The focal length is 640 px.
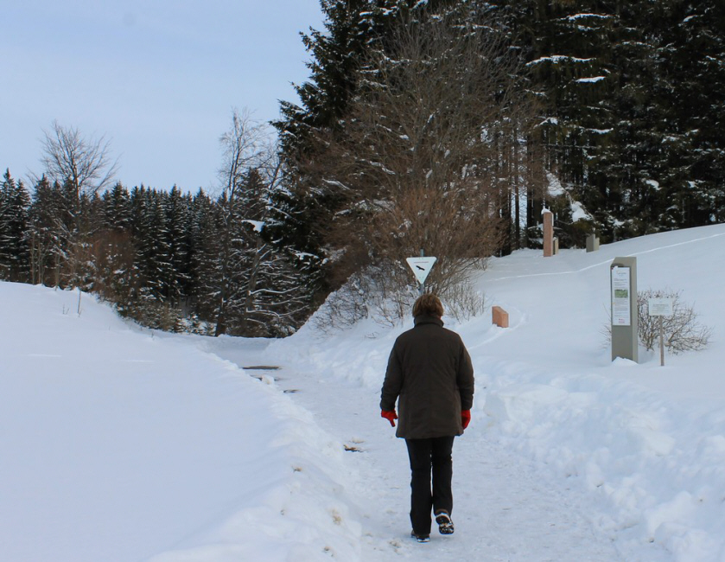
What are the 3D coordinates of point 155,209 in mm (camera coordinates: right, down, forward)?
(-23927, -8225, 73312)

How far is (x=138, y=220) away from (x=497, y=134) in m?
54.6

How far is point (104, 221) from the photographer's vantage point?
182 feet

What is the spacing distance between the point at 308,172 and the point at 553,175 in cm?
983

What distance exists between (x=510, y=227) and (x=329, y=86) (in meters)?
10.5

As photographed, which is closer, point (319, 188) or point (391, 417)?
point (391, 417)

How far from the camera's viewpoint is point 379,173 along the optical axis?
21.6 metres

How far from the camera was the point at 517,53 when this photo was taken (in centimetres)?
2930

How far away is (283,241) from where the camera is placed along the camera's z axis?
27875mm

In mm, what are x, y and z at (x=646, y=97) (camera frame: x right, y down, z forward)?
(13233, -8547, 29578)

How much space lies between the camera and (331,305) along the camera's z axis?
2205 cm

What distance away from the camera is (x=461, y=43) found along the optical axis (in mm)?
22656

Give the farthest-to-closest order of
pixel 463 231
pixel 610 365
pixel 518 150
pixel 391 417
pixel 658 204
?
1. pixel 658 204
2. pixel 518 150
3. pixel 463 231
4. pixel 610 365
5. pixel 391 417

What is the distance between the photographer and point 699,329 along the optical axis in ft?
34.1

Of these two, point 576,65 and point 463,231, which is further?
point 576,65

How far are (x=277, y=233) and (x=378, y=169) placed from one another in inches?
328

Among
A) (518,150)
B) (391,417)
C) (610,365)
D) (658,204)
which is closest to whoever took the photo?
(391,417)

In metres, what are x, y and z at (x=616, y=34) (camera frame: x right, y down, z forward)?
(11.45, -11.12, 28.64)

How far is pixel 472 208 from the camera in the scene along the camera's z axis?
1767cm

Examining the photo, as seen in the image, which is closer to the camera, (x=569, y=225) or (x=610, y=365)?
(x=610, y=365)

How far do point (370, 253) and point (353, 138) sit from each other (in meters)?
4.30

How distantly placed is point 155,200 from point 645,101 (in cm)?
6203

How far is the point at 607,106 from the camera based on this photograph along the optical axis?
95.9 ft
